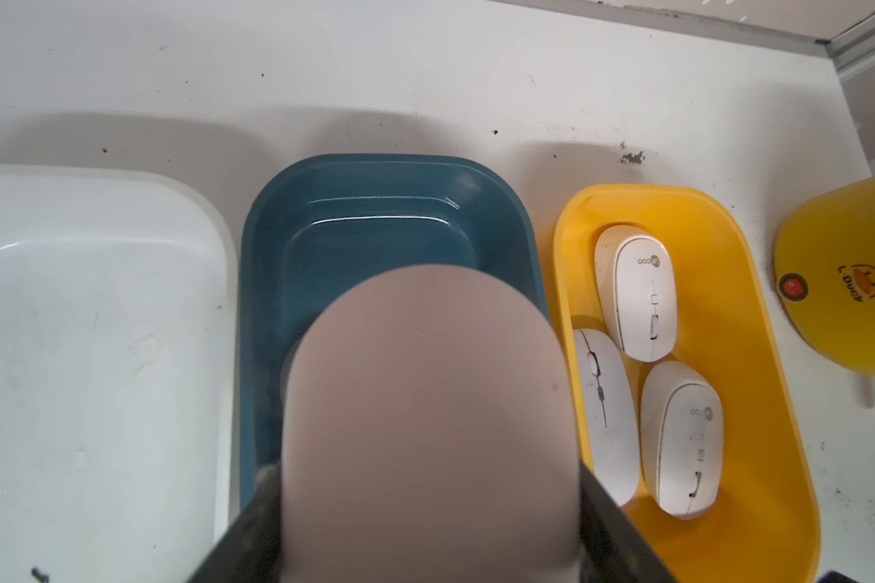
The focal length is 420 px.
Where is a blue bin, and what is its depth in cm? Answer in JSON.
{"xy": [354, 216], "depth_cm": 28.3}
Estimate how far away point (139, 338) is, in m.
0.236
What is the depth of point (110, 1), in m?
0.285
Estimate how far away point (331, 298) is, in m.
0.271
